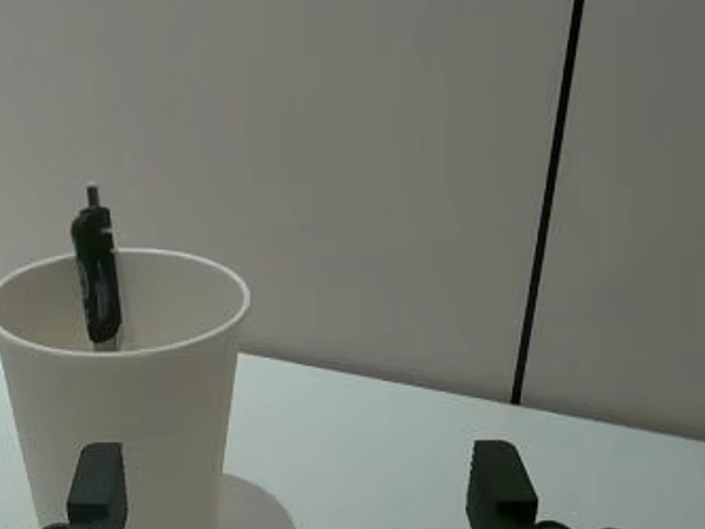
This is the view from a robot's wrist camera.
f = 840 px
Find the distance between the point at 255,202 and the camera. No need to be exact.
45 centimeters
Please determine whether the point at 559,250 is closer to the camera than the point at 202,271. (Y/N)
N
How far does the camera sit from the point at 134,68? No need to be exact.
44 centimeters
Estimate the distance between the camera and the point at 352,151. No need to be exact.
43 centimeters
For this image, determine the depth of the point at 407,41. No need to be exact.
40 centimeters
